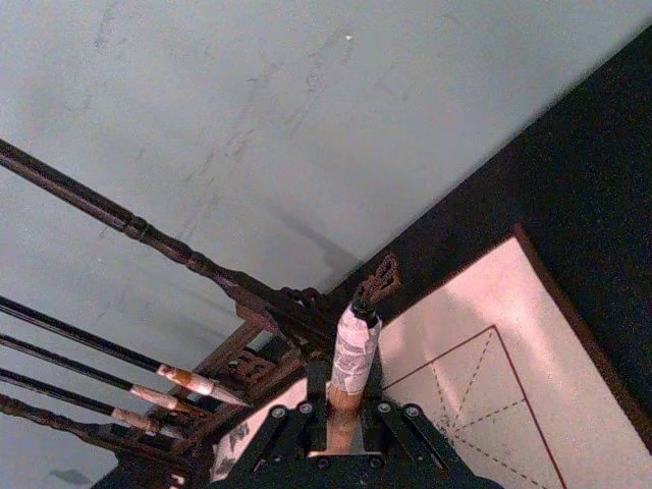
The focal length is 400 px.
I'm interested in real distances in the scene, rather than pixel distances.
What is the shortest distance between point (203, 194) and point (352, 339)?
0.874 feet

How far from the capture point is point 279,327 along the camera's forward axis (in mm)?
268

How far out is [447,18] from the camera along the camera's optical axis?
278 mm

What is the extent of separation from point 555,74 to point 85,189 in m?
0.336

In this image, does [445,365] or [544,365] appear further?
[445,365]

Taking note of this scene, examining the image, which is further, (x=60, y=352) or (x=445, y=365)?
(x=60, y=352)

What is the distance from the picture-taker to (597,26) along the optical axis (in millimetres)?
284

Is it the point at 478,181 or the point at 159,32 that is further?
the point at 478,181

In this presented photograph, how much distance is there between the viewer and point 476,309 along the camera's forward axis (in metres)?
0.269

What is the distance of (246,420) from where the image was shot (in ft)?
1.419

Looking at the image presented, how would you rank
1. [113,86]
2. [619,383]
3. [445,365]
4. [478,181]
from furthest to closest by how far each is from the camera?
1. [478,181]
2. [113,86]
3. [445,365]
4. [619,383]

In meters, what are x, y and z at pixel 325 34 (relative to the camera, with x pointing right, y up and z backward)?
(0.001, 0.149, -0.282)

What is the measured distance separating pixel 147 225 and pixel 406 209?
234mm

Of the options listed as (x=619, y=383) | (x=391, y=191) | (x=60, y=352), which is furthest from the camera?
(x=60, y=352)

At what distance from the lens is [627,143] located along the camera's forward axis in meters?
0.247

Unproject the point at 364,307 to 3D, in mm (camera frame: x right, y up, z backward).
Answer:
(14, -21, -136)

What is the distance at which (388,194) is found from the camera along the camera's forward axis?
1.212ft

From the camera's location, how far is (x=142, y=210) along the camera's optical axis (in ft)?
1.224

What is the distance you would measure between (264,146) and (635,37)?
0.941 ft

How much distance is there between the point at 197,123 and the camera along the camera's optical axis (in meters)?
0.321

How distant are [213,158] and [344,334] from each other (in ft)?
0.817

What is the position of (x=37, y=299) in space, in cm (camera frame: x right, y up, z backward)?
(-32.2, -6.1, -44.7)

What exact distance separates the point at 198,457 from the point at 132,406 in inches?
9.22
